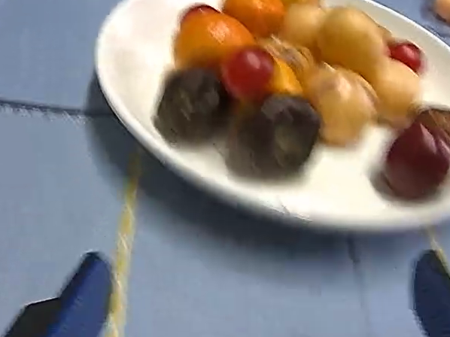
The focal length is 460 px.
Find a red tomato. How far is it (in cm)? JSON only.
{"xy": [246, 73], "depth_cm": 21.4}
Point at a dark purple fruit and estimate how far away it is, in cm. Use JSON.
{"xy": [192, 110], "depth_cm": 22.4}
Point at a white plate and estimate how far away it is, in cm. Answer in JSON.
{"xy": [334, 195], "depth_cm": 23.4}
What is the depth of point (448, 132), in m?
0.258
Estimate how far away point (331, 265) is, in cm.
21.0
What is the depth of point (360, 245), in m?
0.223
